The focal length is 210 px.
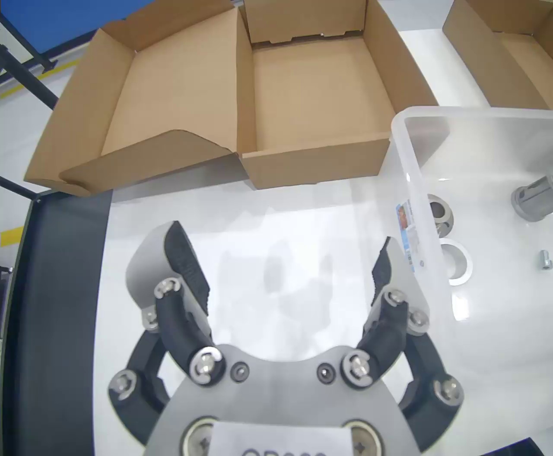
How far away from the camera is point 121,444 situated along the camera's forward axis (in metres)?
0.191

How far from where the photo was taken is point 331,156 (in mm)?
219

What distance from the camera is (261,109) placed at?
0.319 m

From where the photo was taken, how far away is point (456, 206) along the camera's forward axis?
23.4cm

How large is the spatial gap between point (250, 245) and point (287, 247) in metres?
0.045

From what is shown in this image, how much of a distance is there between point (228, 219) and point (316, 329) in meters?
0.162

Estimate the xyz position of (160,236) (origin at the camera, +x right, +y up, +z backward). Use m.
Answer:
(-0.054, -0.003, -0.096)

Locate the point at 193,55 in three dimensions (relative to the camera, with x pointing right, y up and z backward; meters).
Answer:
(-0.121, 0.262, -0.296)

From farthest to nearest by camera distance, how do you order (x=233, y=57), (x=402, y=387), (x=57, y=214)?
(x=57, y=214)
(x=233, y=57)
(x=402, y=387)

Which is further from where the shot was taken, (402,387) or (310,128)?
(310,128)

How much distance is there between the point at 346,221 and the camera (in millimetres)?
242

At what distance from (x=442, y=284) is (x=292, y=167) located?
173mm

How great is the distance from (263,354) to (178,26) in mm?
511

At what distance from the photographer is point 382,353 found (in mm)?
65

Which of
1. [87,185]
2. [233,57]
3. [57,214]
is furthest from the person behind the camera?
[57,214]

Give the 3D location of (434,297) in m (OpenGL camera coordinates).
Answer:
(0.103, -0.044, -0.129)

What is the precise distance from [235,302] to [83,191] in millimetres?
216

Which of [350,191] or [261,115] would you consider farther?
[261,115]

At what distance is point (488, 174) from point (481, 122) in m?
0.108

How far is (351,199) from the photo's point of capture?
25.0cm

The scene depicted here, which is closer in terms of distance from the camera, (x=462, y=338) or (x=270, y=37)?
(x=462, y=338)

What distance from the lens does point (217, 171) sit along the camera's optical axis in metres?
0.286

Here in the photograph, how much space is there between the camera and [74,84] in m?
0.261
